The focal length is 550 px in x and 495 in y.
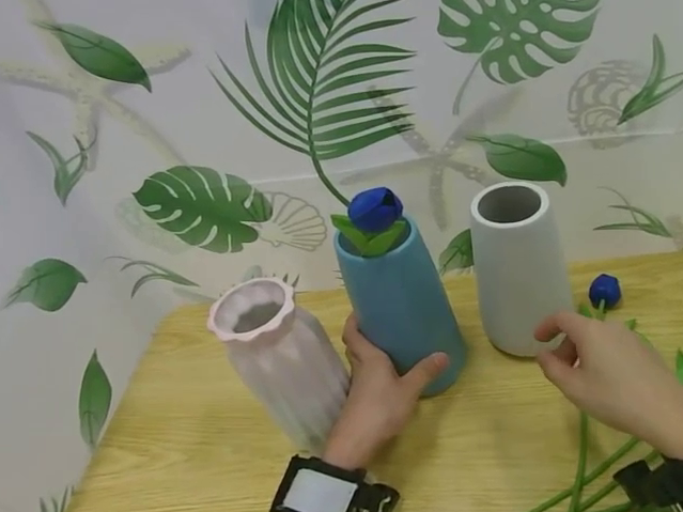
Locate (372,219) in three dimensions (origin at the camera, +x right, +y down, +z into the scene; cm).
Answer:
(2.1, -2.6, 36.0)

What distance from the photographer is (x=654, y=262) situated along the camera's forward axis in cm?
60.5

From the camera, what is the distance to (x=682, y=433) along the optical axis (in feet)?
1.044

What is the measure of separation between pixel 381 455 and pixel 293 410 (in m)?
0.112

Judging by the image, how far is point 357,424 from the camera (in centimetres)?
45.7

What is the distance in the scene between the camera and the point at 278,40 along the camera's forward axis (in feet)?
1.531

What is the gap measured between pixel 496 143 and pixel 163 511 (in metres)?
0.508

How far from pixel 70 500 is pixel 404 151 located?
51.2cm

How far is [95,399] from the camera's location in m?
0.660

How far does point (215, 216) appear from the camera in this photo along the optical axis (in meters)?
0.653

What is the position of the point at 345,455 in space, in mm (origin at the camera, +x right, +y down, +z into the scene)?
(6, 171, 447)

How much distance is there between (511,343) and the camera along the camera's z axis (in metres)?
0.563

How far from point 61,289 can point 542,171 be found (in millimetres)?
504

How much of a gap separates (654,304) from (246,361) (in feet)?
1.396

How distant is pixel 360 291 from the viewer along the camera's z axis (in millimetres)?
483

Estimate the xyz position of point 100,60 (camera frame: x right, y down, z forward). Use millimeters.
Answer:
(-209, -192, 510)

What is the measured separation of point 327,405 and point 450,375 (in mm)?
129

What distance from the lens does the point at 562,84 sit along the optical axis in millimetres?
463

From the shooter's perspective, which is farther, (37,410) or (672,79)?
(37,410)
